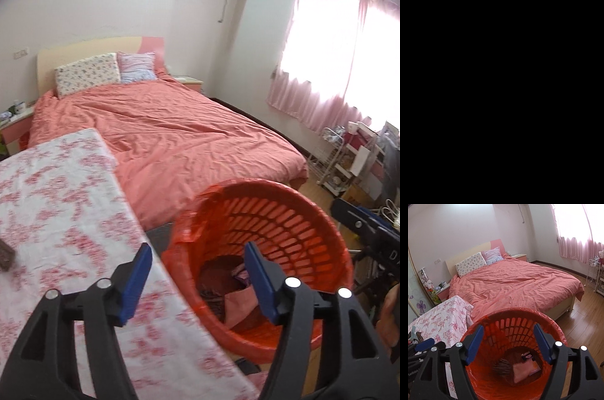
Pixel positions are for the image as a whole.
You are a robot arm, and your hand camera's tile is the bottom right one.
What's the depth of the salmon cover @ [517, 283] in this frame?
about 94.5 centimetres

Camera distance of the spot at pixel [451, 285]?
about 150.7 centimetres

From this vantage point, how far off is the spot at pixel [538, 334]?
about 9.5 centimetres

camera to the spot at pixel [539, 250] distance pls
about 241.1 centimetres

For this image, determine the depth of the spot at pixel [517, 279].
about 101.8 centimetres

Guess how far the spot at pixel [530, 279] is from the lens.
about 96.0 centimetres

